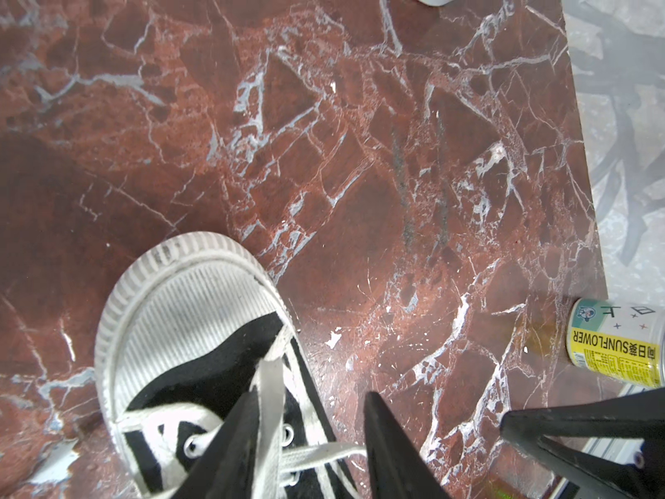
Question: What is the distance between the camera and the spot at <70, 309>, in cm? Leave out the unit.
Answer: 12.6

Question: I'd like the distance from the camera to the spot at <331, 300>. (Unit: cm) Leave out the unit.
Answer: 19.9

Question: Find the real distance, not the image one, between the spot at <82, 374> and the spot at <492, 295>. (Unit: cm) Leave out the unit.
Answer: 32.4

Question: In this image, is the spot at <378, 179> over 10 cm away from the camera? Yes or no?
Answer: Yes

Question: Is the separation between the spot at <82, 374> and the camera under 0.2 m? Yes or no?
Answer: Yes

